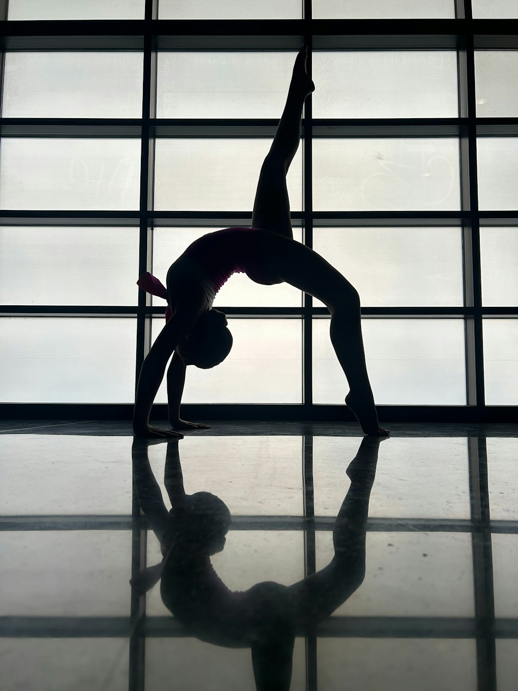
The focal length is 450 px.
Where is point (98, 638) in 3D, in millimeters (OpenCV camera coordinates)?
(-118, 216, 328)

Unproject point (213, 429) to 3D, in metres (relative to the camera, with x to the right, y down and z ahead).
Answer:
(-0.22, 0.41, 2.17)

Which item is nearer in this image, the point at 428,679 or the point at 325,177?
the point at 428,679

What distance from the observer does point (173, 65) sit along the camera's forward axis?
3506 mm

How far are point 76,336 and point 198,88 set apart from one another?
2.14 m

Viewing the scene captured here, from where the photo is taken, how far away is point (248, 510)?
66cm

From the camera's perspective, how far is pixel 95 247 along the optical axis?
3334 millimetres

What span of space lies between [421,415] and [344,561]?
110 inches

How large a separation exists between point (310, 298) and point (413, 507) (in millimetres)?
2530

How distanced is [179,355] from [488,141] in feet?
9.71

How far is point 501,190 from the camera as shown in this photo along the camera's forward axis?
3.32 meters

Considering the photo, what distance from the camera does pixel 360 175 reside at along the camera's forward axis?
3.35 m

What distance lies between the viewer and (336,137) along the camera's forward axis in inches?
133

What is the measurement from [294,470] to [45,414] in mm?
2605

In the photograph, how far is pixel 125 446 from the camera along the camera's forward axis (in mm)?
1460

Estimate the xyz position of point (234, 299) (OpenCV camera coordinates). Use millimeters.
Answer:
(-180, -334, 3260)

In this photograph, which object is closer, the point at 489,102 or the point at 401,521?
the point at 401,521

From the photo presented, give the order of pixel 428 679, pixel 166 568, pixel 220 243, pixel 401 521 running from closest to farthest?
pixel 428 679 → pixel 166 568 → pixel 401 521 → pixel 220 243

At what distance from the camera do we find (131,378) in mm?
3287

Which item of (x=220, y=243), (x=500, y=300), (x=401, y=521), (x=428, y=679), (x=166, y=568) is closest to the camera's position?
(x=428, y=679)

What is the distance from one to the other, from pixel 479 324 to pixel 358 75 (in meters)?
2.14

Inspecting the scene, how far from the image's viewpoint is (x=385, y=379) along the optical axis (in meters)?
3.31
